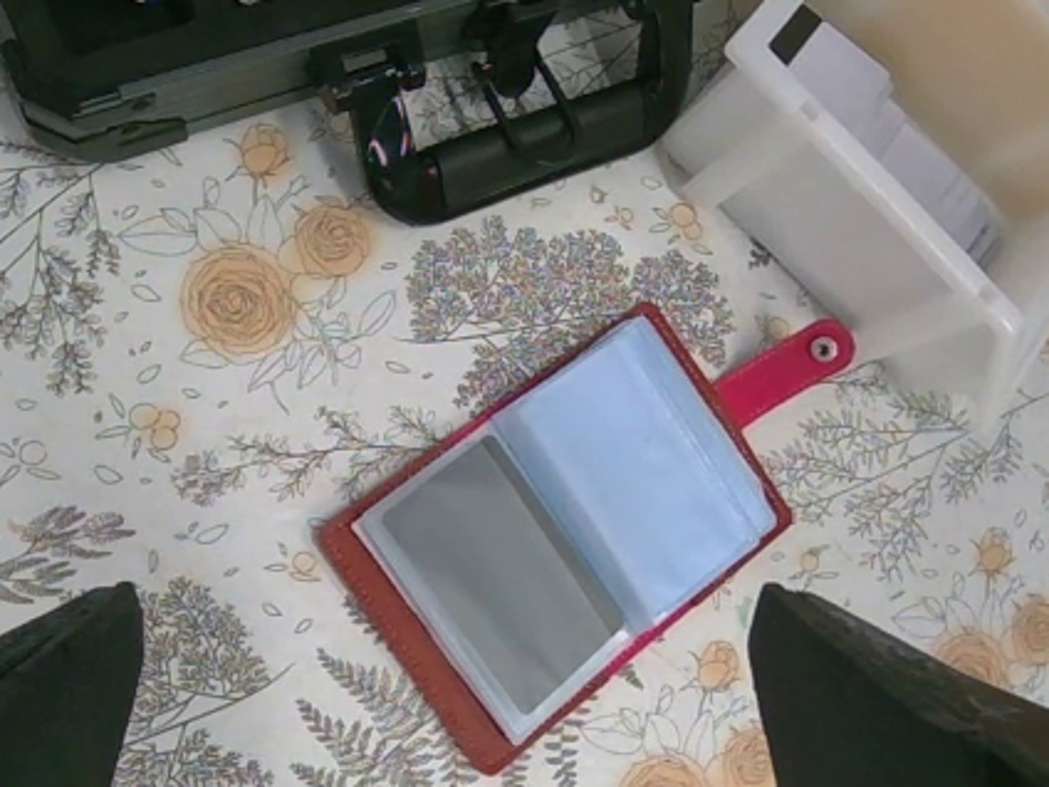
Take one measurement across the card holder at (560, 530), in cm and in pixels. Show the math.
Real size ≈ 20.6 cm
Edges: (398, 657), (848, 337)
Size in pixels = sqrt((848 - 398)^2 + (657 - 337)^2) = 552 px
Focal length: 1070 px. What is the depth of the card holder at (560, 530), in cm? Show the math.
Depth = focal length * real size / size in pixels = 1070 * 20.6 / 552 = 39.9 cm
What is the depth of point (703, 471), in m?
0.40
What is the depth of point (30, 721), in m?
0.11
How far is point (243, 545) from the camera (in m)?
0.36
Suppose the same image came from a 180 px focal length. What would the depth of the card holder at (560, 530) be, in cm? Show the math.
Depth = focal length * real size / size in pixels = 180 * 20.6 / 552 = 6.7 cm
